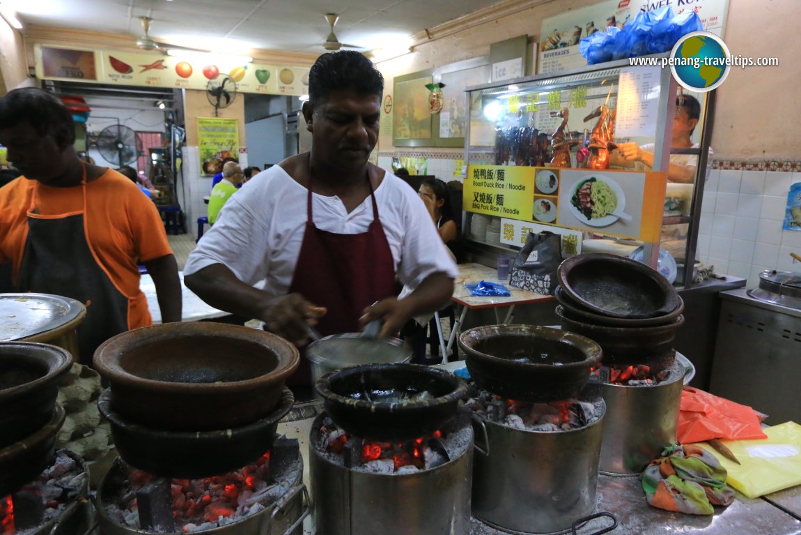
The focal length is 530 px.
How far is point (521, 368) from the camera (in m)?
1.373
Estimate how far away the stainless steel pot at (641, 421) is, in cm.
155.2
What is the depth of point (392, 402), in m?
1.096
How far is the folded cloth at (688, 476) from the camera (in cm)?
143.8
